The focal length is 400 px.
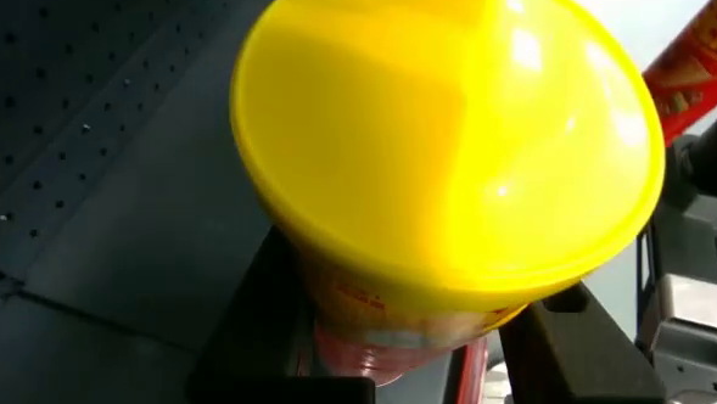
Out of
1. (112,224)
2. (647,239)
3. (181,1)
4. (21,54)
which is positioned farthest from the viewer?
(647,239)

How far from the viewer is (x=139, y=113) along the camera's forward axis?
0.342 metres

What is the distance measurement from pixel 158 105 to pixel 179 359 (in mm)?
225

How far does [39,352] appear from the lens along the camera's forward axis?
254 millimetres

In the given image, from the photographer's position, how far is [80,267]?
0.282m

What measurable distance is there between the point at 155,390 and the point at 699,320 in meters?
0.495

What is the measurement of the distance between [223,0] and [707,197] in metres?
0.596

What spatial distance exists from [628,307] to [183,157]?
50.9cm

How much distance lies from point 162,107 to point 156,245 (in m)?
0.140

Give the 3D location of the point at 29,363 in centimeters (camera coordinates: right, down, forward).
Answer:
(-20.2, 9.9, 25.1)

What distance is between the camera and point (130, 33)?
0.316 m

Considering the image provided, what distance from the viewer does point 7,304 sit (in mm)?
270

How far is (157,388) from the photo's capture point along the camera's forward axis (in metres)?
0.245

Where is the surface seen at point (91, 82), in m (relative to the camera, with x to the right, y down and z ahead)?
(-0.191, -0.086, 0.293)

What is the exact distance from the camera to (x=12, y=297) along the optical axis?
0.273m

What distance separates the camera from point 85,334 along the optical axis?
26.1 cm

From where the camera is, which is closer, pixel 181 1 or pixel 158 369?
pixel 158 369

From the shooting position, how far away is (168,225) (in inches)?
11.81

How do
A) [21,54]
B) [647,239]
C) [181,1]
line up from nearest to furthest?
[21,54], [181,1], [647,239]

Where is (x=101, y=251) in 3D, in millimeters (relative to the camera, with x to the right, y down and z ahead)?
(-182, 35, 288)

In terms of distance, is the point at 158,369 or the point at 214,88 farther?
the point at 214,88

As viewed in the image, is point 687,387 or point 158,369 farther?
point 687,387

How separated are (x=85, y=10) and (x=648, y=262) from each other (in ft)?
1.895
